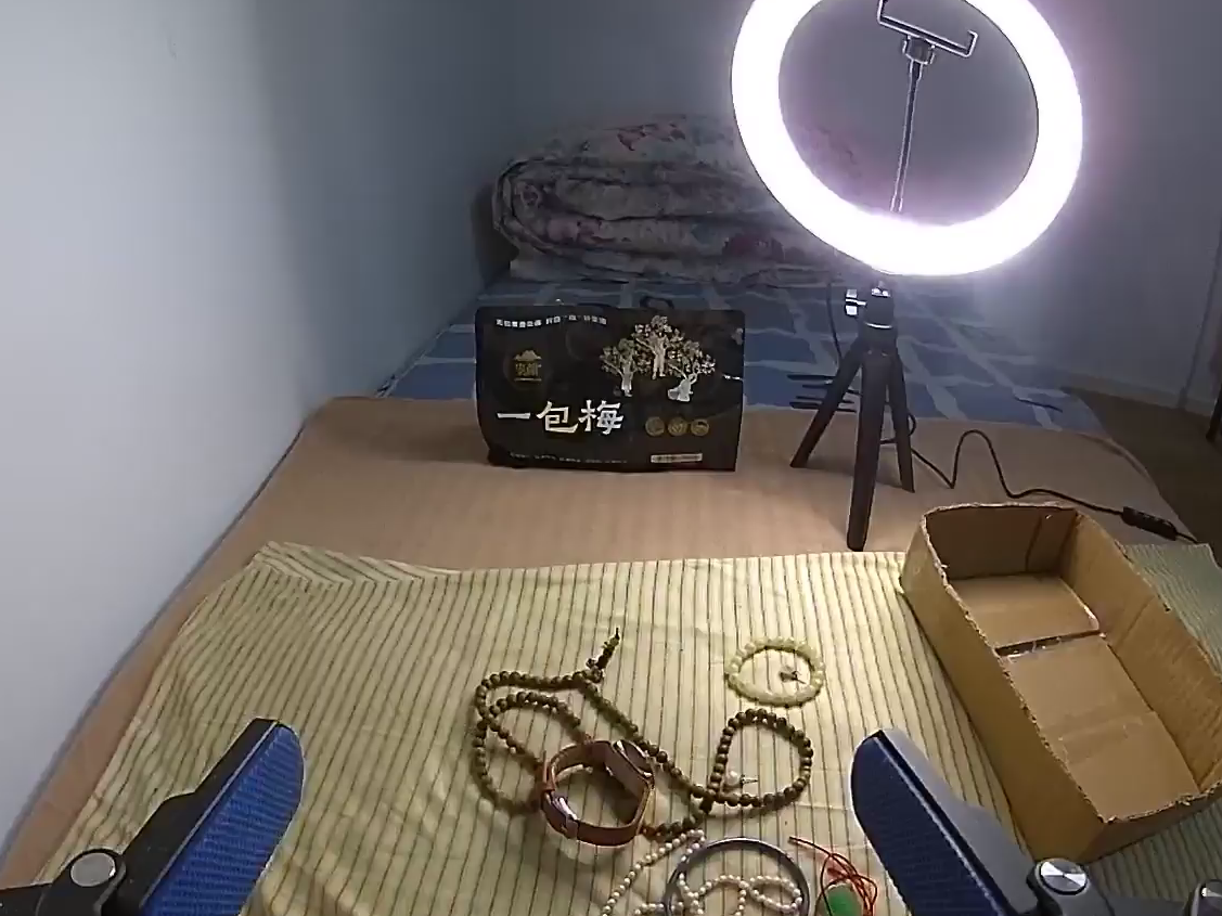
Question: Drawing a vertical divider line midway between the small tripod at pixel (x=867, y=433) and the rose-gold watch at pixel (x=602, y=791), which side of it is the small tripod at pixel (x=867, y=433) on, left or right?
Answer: right

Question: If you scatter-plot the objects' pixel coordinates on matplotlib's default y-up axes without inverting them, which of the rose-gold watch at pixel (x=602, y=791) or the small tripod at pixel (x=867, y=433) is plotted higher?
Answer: the rose-gold watch

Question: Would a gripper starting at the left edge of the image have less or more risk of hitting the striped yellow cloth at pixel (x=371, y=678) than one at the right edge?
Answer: more

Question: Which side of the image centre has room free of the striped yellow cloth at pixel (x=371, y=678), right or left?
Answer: right

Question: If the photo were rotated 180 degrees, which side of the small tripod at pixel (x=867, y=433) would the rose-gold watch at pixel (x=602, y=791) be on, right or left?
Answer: right

